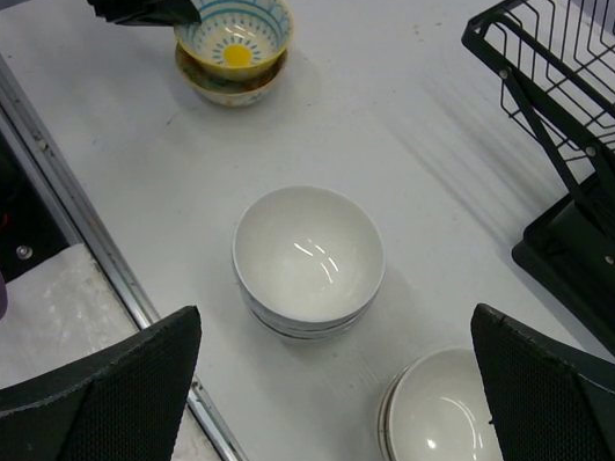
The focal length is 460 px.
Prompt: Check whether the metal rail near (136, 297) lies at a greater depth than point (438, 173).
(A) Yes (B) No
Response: (B) No

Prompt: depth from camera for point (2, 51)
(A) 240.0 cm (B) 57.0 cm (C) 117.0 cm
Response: (B) 57.0 cm

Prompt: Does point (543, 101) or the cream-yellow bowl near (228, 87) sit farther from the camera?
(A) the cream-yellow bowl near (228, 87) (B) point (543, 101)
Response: (A) the cream-yellow bowl near (228, 87)

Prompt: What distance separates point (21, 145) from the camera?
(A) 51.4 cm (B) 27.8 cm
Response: (A) 51.4 cm

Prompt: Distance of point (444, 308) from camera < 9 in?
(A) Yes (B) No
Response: (B) No

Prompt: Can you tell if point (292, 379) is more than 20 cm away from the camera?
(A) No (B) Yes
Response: (B) Yes

